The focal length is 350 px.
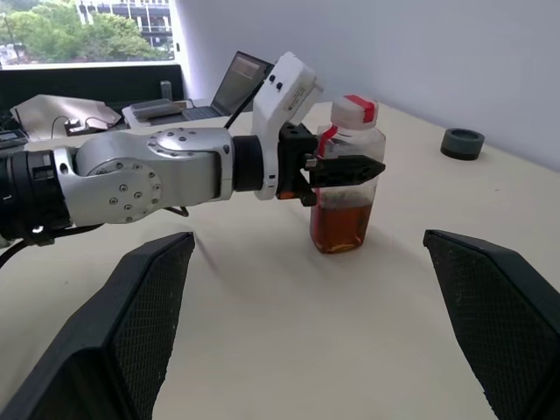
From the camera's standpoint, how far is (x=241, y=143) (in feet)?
0.94

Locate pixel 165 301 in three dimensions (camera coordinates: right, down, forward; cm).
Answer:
(-2.6, 2.1, 8.0)

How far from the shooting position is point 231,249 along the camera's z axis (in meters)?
0.37

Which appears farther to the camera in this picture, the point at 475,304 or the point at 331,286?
the point at 331,286

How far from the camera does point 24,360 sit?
25.7 cm

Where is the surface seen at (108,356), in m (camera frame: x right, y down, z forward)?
(-0.028, 0.024, 0.056)

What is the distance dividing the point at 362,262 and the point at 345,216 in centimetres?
5.3

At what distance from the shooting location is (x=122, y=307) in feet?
0.20

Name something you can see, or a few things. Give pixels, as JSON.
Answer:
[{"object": "small clear squarish plastic bottle", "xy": [342, 223]}]

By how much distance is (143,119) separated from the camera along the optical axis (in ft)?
4.02

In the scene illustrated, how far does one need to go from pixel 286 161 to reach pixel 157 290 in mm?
228

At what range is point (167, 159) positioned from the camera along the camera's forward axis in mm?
254

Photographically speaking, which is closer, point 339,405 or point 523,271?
point 523,271

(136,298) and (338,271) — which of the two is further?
(338,271)

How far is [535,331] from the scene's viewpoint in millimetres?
61

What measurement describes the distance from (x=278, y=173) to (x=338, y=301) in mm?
129

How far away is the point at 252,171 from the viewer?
0.946ft

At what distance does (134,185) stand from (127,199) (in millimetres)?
12
